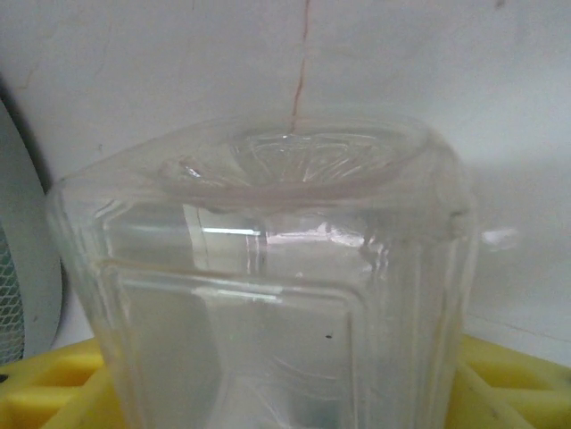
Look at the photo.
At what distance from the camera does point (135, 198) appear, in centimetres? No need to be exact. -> 11
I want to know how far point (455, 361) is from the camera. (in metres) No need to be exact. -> 0.07
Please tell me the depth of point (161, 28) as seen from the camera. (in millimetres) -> 91
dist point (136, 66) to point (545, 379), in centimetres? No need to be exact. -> 12
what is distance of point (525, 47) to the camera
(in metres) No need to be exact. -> 0.08
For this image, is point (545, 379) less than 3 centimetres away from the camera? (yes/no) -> no
